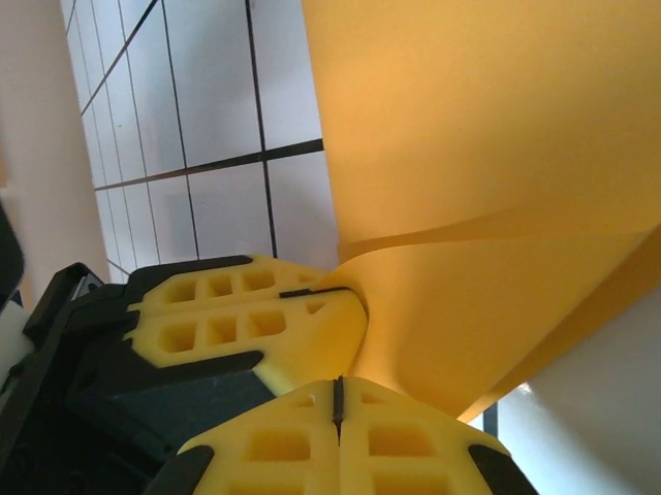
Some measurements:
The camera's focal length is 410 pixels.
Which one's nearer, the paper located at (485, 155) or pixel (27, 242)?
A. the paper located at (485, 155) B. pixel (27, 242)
A
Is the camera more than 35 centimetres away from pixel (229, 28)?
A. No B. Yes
A
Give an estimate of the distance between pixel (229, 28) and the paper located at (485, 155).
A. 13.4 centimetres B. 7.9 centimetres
A
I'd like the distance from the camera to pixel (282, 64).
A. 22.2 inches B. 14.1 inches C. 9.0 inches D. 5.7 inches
D
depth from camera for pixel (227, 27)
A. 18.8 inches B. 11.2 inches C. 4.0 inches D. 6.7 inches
D
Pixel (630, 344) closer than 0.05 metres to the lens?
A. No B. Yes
A
